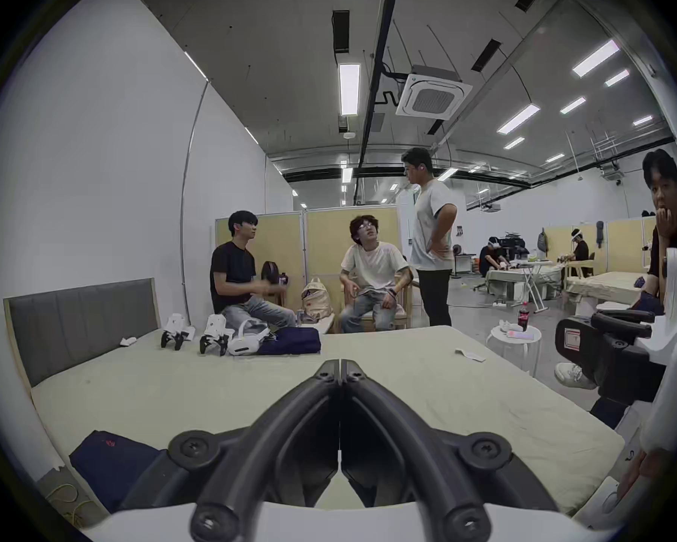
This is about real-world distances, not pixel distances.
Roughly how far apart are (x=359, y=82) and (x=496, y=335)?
3.42m

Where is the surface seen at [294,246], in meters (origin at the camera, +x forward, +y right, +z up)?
(2.162, -0.453, 0.257)

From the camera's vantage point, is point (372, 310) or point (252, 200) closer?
point (372, 310)

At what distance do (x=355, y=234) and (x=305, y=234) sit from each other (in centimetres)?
63.7

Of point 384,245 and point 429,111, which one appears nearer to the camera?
point 384,245

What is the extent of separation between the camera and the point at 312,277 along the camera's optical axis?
218.7 centimetres

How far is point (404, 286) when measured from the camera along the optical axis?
1.58m

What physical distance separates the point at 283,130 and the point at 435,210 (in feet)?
21.05

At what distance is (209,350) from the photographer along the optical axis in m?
0.92

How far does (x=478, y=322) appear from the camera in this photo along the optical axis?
2.29m

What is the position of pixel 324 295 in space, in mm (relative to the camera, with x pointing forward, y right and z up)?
(2043, -137, -233)

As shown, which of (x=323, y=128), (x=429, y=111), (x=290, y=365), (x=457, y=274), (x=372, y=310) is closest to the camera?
(x=290, y=365)

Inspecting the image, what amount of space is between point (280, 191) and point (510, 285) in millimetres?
5459

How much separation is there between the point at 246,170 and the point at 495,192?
851.2 centimetres

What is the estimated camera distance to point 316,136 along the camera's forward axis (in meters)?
6.07

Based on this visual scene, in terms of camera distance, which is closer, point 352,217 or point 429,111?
point 352,217

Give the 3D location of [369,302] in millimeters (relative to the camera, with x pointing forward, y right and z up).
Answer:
(1711, 253, -255)

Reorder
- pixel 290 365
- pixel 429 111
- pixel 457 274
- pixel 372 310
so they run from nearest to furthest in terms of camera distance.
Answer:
pixel 290 365 → pixel 372 310 → pixel 429 111 → pixel 457 274

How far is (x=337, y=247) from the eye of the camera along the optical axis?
2.15 m

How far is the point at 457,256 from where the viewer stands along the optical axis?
22.518ft

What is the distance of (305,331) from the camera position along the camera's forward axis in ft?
3.47

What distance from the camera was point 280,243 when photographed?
2.15 meters

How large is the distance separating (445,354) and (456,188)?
810.8cm
